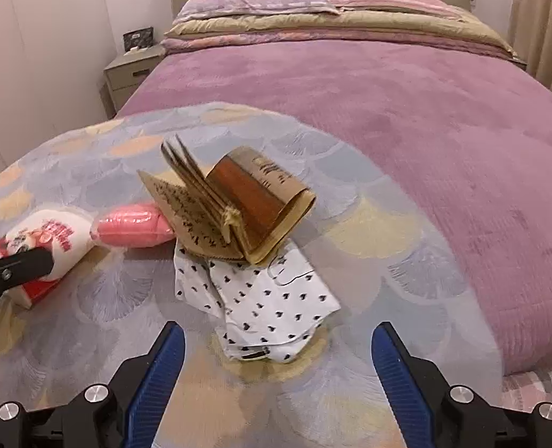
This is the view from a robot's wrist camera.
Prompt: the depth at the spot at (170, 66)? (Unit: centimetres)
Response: 111.2 cm

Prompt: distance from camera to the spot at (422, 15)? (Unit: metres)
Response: 1.197 m

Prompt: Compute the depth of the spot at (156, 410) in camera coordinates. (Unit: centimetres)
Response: 7.6 cm

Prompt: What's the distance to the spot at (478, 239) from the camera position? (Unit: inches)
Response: 16.5 in

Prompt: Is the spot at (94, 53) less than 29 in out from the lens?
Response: no

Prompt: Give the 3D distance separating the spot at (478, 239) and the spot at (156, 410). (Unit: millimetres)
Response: 477 mm

